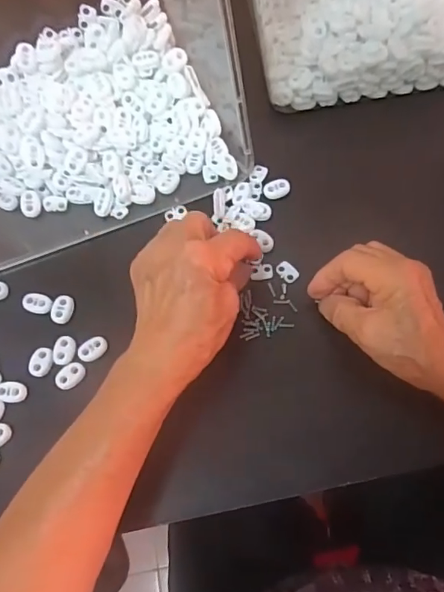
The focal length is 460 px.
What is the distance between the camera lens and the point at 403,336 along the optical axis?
0.28 meters

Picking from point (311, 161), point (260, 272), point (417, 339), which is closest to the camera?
point (417, 339)

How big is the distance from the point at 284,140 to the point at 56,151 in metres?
0.19

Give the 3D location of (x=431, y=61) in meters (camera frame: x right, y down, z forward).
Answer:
(0.182, -0.195, 0.406)

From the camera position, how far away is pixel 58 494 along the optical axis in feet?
0.84

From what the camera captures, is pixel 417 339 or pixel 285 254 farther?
pixel 285 254

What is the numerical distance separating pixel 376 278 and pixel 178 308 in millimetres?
128

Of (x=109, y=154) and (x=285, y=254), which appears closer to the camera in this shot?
(x=285, y=254)

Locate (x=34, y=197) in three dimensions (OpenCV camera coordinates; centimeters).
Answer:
(-15.0, -7.6, 42.3)

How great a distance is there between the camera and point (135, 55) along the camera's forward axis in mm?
430

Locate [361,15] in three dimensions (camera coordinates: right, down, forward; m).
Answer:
(0.121, -0.228, 0.411)

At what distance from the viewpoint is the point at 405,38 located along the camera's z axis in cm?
40.1

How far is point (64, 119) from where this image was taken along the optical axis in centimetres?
42.7

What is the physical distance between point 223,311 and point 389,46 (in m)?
0.27

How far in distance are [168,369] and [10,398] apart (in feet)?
0.49

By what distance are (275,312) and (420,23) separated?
27.0 centimetres

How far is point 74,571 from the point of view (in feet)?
0.82

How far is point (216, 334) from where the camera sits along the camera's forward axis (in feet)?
0.97

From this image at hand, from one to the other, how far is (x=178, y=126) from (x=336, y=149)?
13.8 cm

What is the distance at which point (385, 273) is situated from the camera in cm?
29.1

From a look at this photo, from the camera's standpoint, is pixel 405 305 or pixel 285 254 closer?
pixel 405 305

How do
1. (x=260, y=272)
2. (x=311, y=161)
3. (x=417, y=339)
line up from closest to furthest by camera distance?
(x=417, y=339), (x=260, y=272), (x=311, y=161)

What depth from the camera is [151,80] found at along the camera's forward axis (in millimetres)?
435
